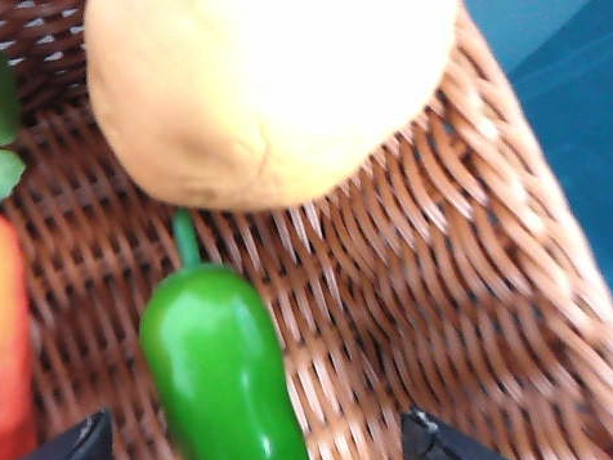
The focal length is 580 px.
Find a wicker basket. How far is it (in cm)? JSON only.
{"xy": [443, 324], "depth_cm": 14.8}
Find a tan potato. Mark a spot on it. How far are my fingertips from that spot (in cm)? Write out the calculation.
Where the fingertips would meet: pixel (259, 428), depth ≈ 13.3 cm
Tan potato: pixel (263, 90), depth ≈ 10.7 cm
Ahead = object depth - fingertip depth = 10.7 - 13.3 = -2.6 cm
Right of the fingertips ≈ 0.1 cm
Down from the fingertips ≈ -6.7 cm
Straight-line distance = sqrt(ahead^2 + right^2 + down^2) = sqrt((-2.6)^2 + 0.1^2 + (-6.7)^2) = 7.2 cm
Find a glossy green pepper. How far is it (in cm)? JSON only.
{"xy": [231, 432], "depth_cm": 13.2}
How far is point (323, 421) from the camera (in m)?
0.171
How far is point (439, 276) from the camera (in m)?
0.145
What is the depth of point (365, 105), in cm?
10.9
